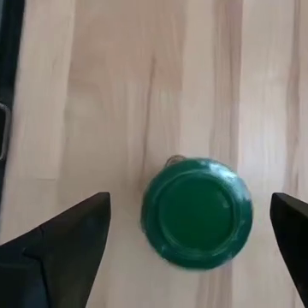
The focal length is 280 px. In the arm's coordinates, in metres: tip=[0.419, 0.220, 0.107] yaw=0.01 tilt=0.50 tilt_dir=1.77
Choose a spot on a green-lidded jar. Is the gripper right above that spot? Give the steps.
Green-lidded jar: at (197, 212)
Spot straight below the gripper: (192, 201)
Offset right in the picture: about 0.002 m
Offset up in the picture: about -0.005 m
Picture right, in the arm's axes = (cos(yaw), sin(yaw)) = (cos(0.01), sin(0.01)) = (1.000, 0.010)
Picture up, in the arm's axes = (-sin(yaw), cos(yaw)) = (-0.010, 1.000)
Move = offset right * picture right + offset up * picture up = 0.002 * (1.000, 0.010) + (-0.005) * (-0.010, 1.000) = (0.002, -0.005) m
Goal = tip + move = (0.419, 0.220) + (0.002, -0.005) = (0.421, 0.215) m
Length of the move = sqrt(0.002^2 + (-0.005)^2) = 0.005 m
Lined up (within 0.02 m)? 0.005 < 0.02, so yes
